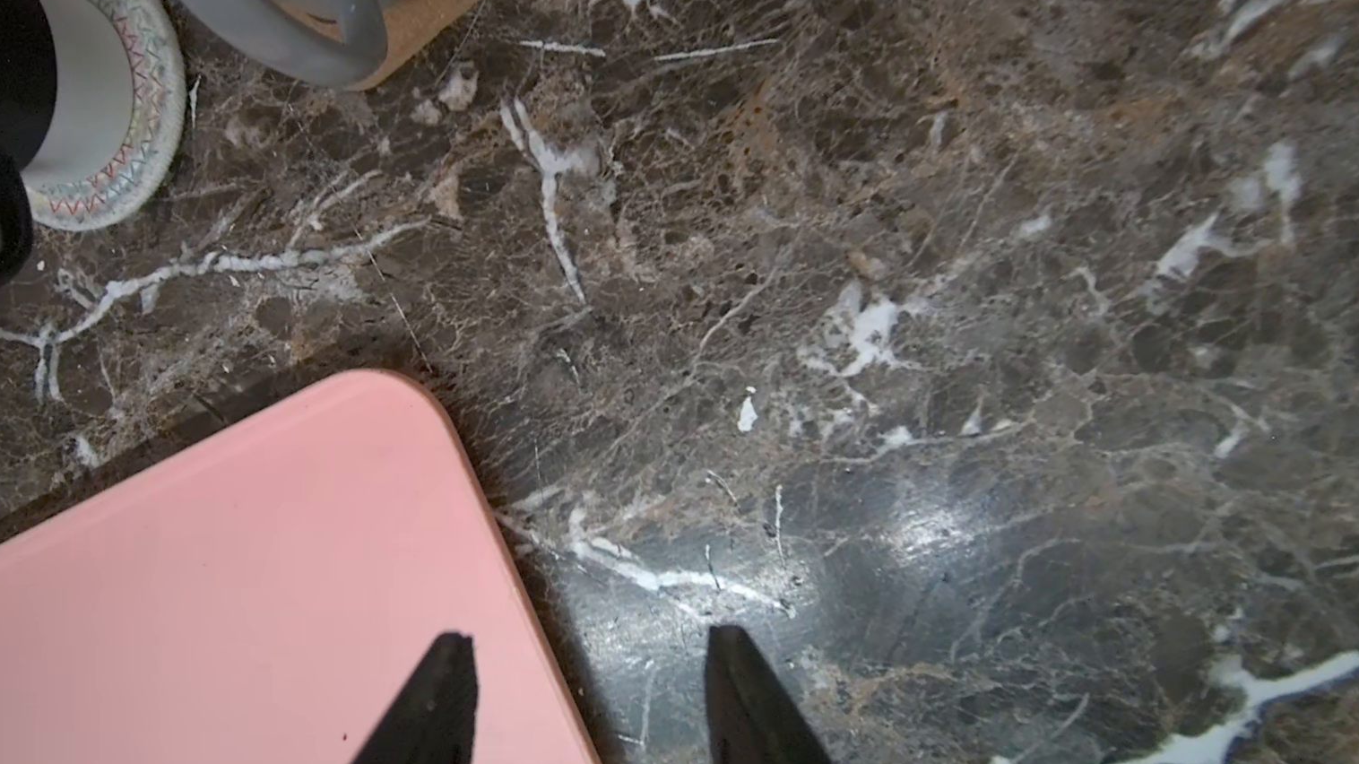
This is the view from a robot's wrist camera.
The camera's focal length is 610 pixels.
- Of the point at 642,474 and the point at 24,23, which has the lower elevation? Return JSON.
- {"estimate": "point at 642,474"}
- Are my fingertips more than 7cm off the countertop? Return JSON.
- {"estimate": true}
